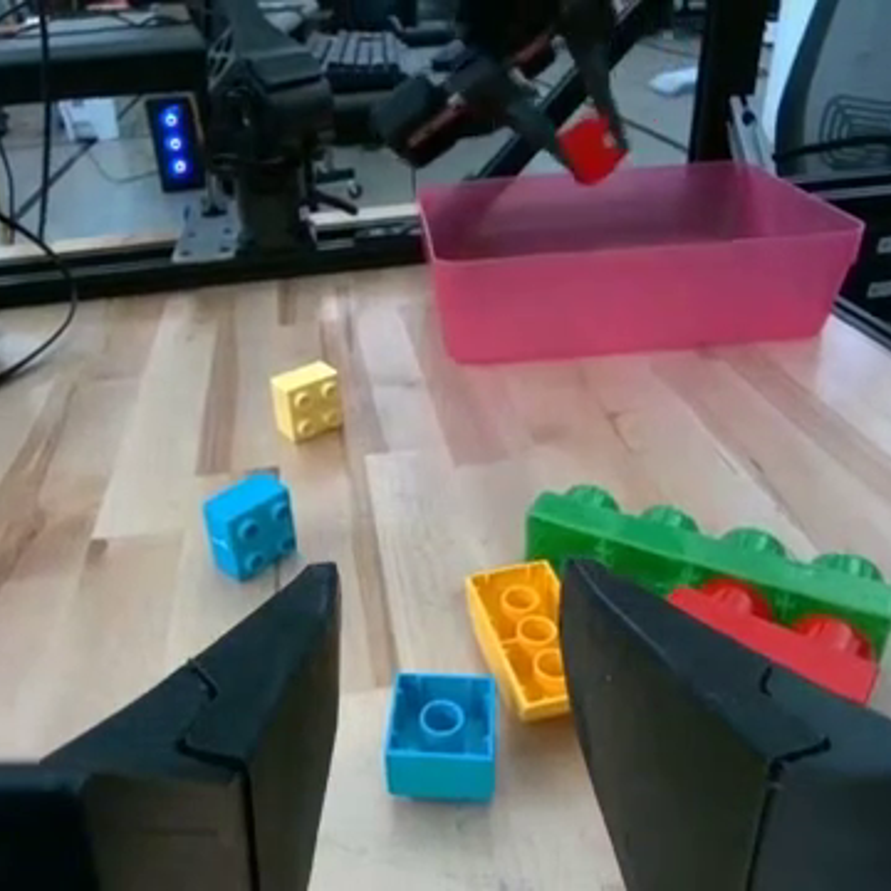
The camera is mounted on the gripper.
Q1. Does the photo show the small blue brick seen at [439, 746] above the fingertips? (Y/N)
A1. N

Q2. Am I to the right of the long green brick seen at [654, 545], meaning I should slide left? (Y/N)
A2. N

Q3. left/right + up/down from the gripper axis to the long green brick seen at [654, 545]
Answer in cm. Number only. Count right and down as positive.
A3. 8.6, 7.3

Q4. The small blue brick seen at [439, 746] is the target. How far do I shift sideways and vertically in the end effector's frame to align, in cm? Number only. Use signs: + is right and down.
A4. 0.6, 10.4

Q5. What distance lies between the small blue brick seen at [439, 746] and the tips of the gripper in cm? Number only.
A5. 13.9

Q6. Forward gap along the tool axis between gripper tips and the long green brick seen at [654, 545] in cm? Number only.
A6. 16.1

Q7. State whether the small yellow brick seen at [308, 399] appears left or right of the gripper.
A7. left

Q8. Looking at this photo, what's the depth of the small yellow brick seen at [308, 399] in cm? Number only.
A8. 42.1

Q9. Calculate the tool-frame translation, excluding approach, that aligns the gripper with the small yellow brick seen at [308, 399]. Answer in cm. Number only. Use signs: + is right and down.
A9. -5.1, 6.2

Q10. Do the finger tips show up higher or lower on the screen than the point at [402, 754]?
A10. higher

